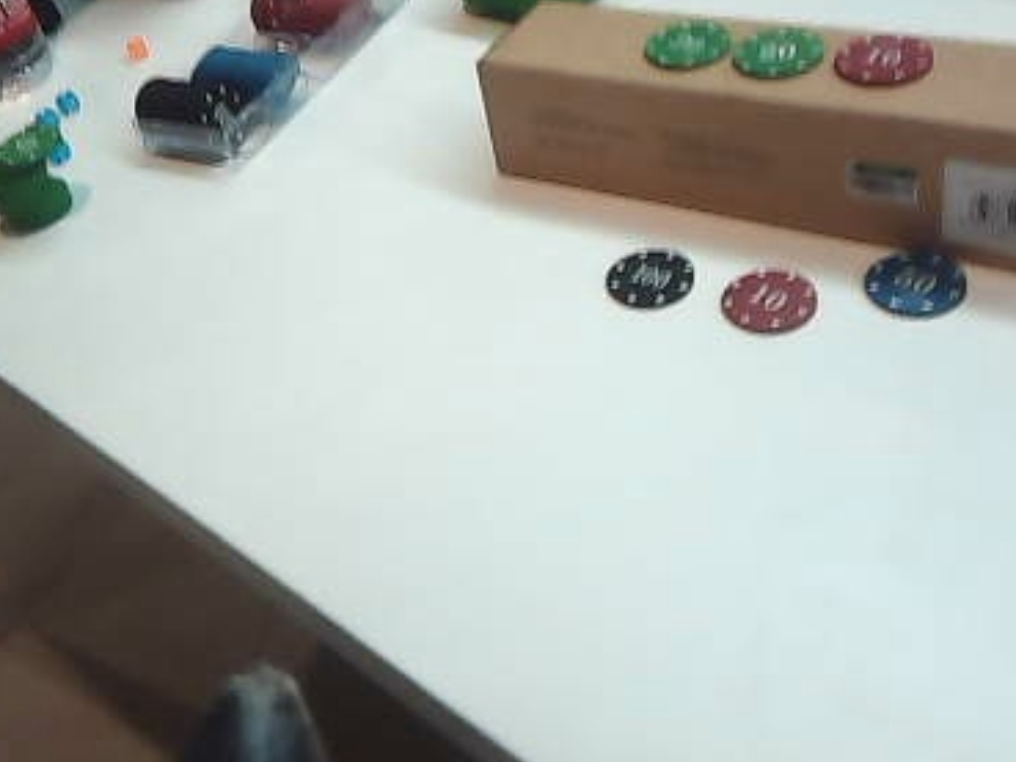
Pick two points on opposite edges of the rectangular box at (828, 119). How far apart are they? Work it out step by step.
Physical span ~ 8.9 cm
Edge pixels: (816, 229), (838, 29)
Span in pixels = sqrt((838 - 816)**2 + (229 - 29)**2) = 201 px
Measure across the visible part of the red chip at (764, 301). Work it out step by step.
Physical span ~ 3.7 cm
Edge pixels: (722, 301), (816, 301)
Span in pixels = 816 - 722 = 94 px
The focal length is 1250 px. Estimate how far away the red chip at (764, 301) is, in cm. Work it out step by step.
Distance = focal length * physical span / span in pixels = 1250 * 3.7 / 94 = 49.2 cm
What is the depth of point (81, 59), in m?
0.886
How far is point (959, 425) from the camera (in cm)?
45.6
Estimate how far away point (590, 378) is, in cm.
51.8
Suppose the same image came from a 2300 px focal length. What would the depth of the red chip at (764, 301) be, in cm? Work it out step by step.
Distance = focal length * physical span / span in pixels = 2300 * 3.7 / 94 = 90.5 cm
